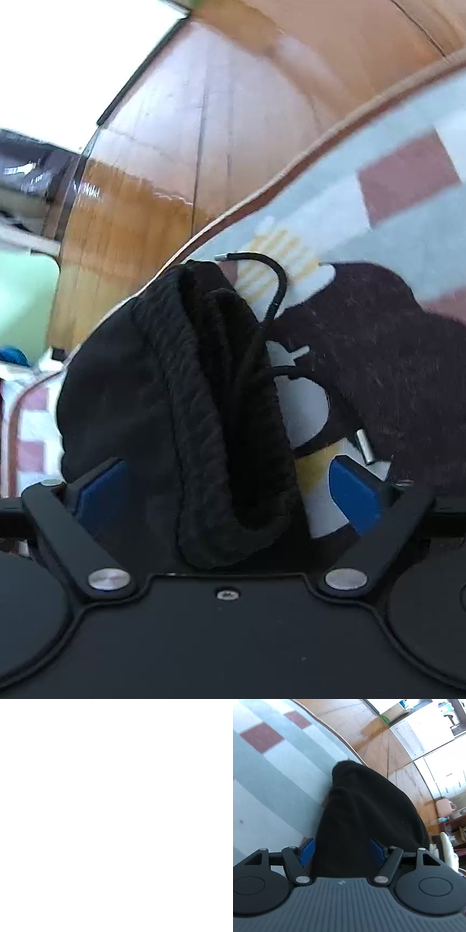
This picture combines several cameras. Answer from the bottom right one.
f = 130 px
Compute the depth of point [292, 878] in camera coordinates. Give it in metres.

0.062 m

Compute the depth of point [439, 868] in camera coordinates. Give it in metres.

0.065 m

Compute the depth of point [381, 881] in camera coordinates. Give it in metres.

0.062 m

